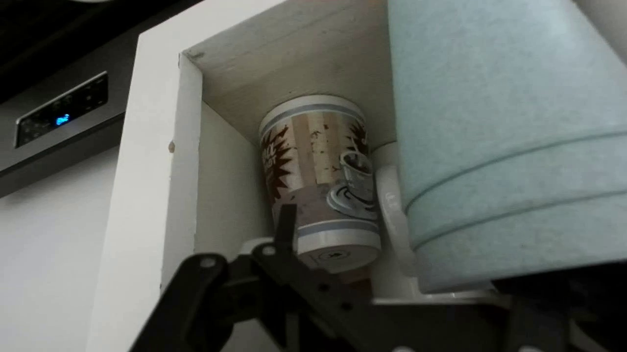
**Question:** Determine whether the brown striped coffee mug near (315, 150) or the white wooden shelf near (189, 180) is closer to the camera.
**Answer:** white wooden shelf

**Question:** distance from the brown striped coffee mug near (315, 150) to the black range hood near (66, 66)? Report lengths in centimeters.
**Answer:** 74.6

